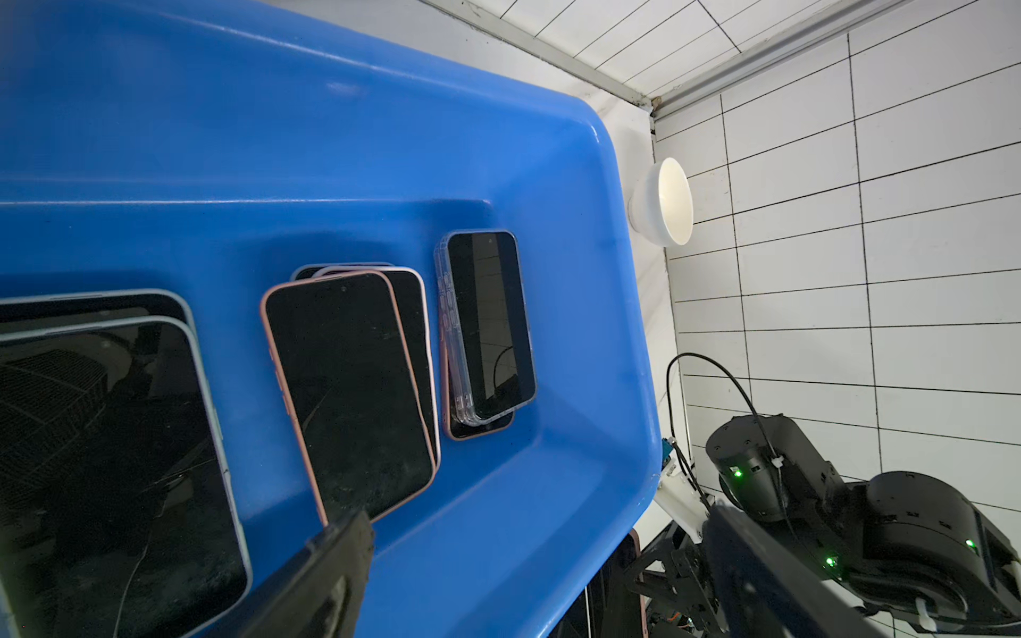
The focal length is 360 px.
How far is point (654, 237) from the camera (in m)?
0.54
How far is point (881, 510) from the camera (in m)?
0.25
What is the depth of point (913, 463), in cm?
50.8
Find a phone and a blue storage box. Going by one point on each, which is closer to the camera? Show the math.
Phone: pixel (331, 320), depth: about 21.9 cm
Blue storage box: pixel (228, 142), depth: about 16.5 cm
Compare the depths: 16.5 < 21.9
Answer: blue storage box
